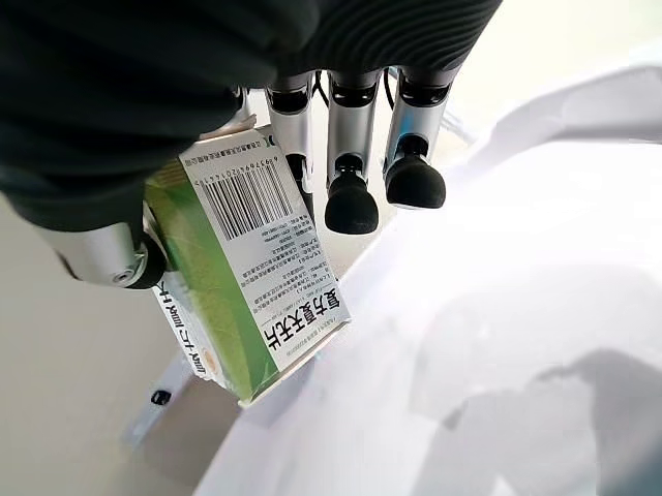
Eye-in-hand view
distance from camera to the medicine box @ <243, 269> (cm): 8
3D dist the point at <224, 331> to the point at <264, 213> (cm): 3
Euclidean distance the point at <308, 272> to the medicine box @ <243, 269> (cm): 2
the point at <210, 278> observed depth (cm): 8
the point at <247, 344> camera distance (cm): 8
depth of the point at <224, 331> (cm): 8
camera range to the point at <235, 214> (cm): 8
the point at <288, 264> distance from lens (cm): 9
